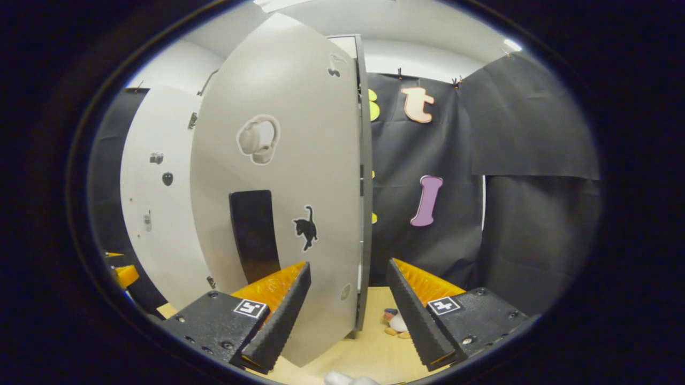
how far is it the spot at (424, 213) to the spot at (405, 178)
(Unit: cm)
About 22.8cm.
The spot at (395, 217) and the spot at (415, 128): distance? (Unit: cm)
Roughly 53.9cm.
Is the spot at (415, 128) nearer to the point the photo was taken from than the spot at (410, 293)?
No.
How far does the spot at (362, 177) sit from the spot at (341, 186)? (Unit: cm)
Around 5.6cm.
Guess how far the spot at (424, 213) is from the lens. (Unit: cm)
The depth is 80.7cm.
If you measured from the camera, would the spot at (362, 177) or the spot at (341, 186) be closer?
The spot at (341, 186) is closer.
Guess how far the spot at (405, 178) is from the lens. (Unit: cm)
I'd estimate 80.5cm.
